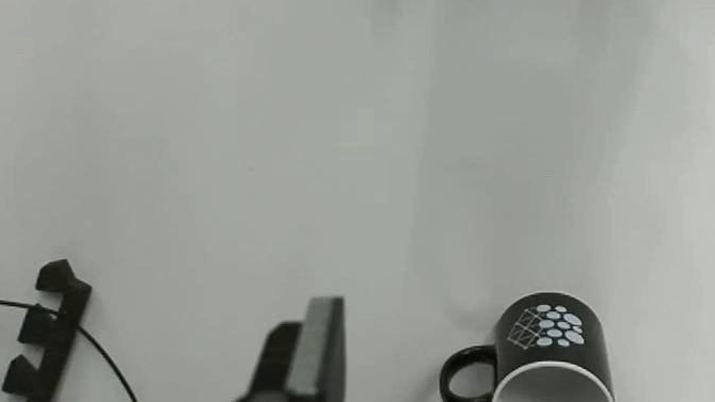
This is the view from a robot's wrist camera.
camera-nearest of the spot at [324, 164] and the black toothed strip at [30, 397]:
the spot at [324, 164]
